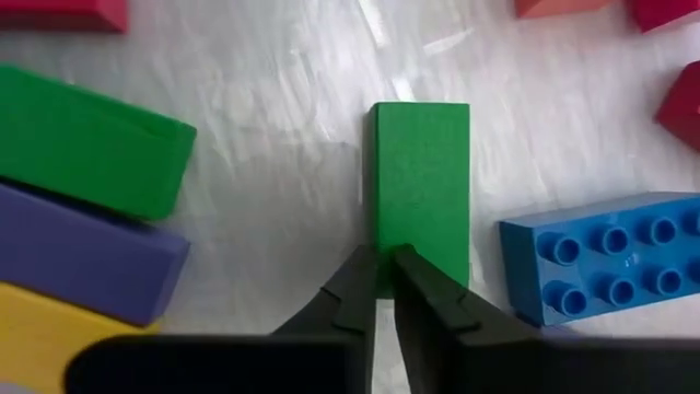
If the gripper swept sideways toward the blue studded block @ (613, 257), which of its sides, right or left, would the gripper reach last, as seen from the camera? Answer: right
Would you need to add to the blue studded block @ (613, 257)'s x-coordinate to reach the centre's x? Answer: no
